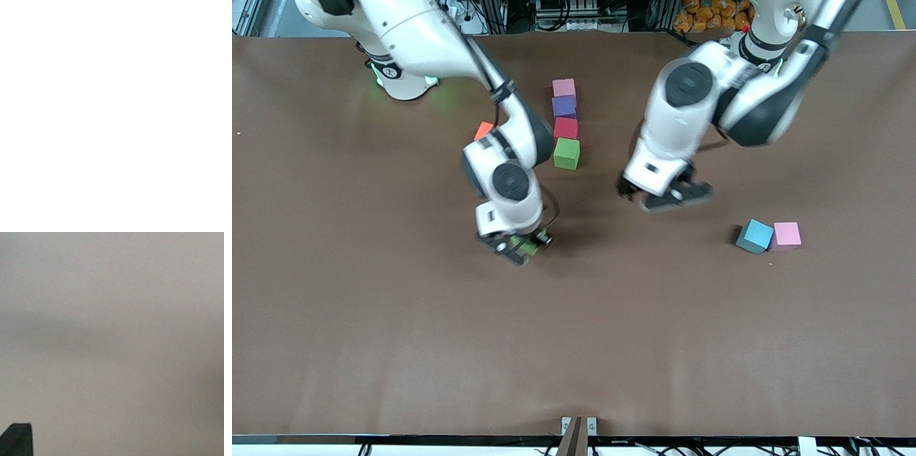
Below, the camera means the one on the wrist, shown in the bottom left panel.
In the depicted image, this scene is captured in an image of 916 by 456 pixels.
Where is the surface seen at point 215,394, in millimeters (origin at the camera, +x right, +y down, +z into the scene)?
(102, 50, 399)

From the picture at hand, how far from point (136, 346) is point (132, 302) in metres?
0.043

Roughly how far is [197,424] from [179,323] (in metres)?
0.106

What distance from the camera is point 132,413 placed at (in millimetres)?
419

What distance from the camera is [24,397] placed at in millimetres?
434

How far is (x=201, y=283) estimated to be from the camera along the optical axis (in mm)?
372

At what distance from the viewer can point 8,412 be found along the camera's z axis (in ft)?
1.449

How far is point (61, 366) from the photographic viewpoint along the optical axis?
0.419 metres

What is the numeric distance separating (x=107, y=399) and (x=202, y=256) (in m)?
0.169

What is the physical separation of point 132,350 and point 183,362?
50mm

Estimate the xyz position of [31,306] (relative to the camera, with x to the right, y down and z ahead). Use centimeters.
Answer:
(-7.6, -3.7, 40.7)

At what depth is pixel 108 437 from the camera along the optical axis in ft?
1.413

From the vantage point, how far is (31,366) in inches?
16.71

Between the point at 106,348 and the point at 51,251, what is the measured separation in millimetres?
106

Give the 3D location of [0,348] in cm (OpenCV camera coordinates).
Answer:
(-10.7, 0.3, 42.5)

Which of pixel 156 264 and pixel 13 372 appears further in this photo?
pixel 13 372

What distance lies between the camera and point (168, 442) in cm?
42.1

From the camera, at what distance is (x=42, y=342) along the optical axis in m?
0.415

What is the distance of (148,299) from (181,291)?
32mm
